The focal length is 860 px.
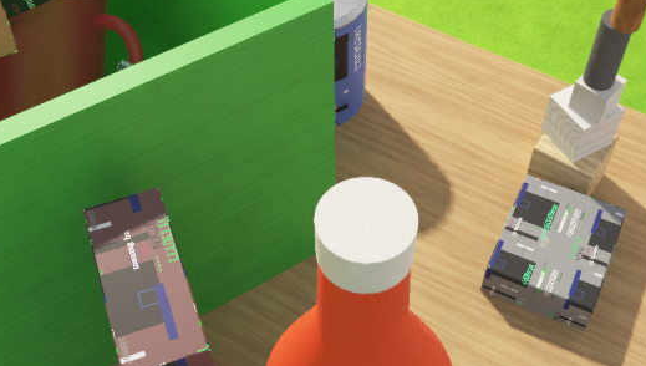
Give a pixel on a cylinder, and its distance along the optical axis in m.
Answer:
(631,4), 0.481 m

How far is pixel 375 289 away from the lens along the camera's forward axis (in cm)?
25.0

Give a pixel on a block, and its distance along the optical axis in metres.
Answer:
(578, 127), 0.558 metres

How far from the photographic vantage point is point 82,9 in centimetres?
58.2

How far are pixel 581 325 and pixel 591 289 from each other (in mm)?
27

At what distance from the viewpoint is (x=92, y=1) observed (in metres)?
0.588

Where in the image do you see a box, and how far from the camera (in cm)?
(159, 334), 35.7 cm

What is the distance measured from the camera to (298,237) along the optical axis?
56.5cm

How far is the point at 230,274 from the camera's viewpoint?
55.1cm

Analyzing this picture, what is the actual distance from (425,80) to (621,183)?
0.174 meters

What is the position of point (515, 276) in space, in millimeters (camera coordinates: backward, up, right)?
(-546, -60, 124)

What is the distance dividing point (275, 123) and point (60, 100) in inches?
4.80

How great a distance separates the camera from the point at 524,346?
54.9cm

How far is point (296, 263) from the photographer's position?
0.589m

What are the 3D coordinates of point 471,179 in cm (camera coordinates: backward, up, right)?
(-63.0, 0.2, 11.0)

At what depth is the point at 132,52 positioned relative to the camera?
59.2cm
